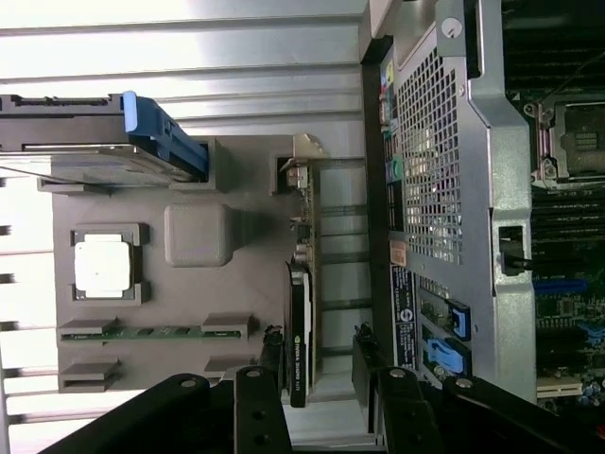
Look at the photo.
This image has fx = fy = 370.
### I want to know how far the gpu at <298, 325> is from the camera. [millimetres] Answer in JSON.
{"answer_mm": 234}

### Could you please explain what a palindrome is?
A palindrome is a word or phrase that reads the same forwards and backwards, such as "level".

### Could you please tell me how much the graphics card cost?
Sorry, the photo can't show its price.

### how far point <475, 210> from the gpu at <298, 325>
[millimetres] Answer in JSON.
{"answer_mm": 127}

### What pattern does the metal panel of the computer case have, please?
A grid of small holes.

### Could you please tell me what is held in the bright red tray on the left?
Actually, the tray is grey, not red.

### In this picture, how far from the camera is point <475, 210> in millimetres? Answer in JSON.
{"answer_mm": 158}

